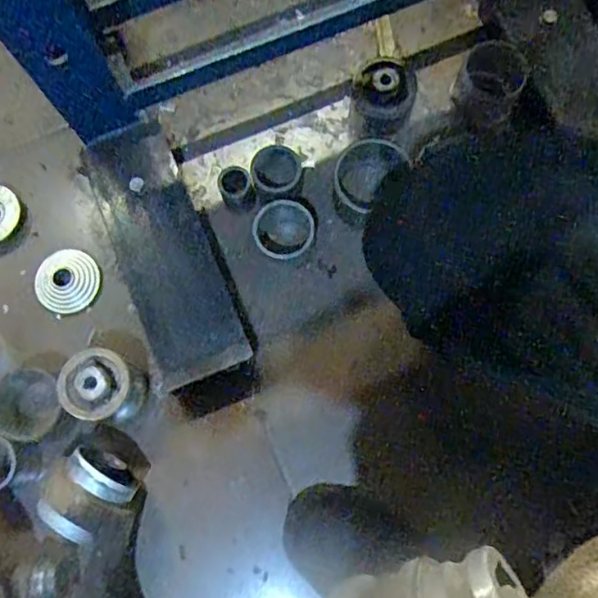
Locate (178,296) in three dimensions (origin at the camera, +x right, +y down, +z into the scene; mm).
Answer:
(-136, -2, 674)

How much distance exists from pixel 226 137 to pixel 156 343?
0.29m

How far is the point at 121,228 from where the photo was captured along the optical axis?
2.308 ft

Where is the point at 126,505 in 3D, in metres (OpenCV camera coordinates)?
(-0.167, 0.200, 0.581)

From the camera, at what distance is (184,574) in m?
0.62

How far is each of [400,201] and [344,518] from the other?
35.5 cm

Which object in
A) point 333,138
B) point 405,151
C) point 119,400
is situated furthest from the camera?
point 333,138

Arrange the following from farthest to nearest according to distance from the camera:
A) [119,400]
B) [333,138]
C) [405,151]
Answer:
1. [333,138]
2. [405,151]
3. [119,400]

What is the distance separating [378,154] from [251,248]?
0.587ft

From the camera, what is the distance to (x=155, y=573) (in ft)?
2.02

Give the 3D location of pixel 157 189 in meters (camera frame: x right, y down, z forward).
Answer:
(-0.165, -0.127, 0.697)

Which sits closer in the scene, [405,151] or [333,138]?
[405,151]

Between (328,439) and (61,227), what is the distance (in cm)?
41.7

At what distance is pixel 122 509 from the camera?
58.0 centimetres

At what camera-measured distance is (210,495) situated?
645mm

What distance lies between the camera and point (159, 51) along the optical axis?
804mm

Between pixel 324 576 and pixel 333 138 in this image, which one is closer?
pixel 324 576

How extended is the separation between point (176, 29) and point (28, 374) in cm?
48.0

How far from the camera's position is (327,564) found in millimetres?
633

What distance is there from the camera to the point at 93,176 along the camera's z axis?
70.4 centimetres

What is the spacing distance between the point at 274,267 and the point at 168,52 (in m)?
0.36

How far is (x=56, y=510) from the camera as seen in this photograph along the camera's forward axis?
56.4 cm

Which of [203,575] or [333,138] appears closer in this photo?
[203,575]
